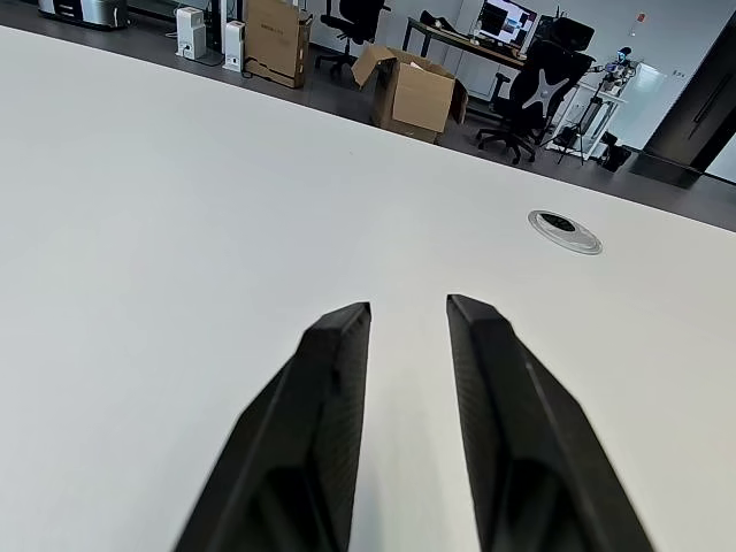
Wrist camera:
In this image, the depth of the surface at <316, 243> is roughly 25.5 cm.
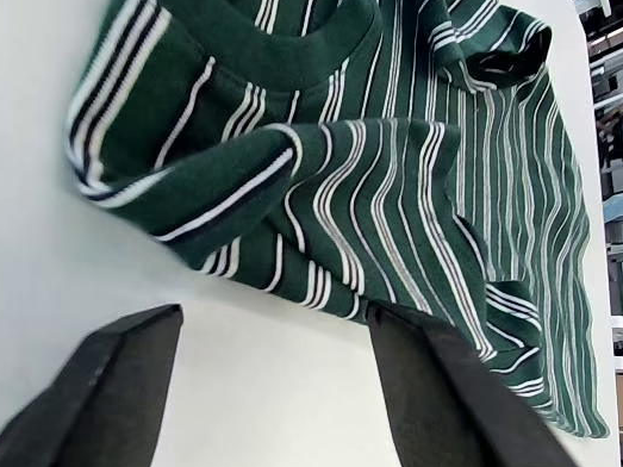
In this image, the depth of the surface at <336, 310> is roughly 13.8 cm.
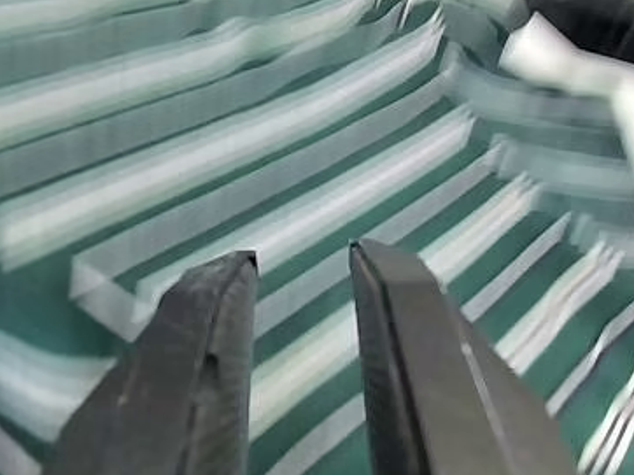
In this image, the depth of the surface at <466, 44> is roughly 28.9 cm.
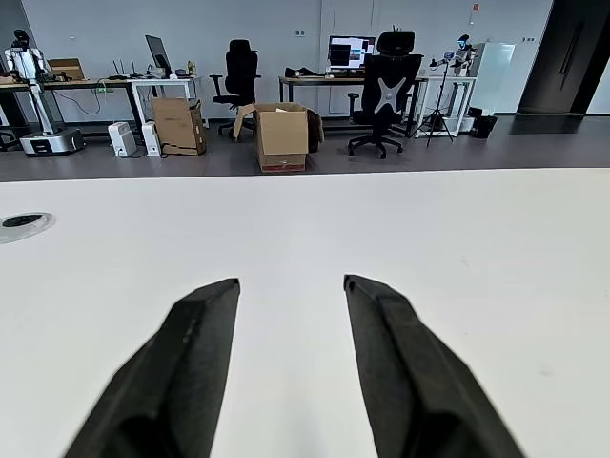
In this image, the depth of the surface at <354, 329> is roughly 9.5 cm.
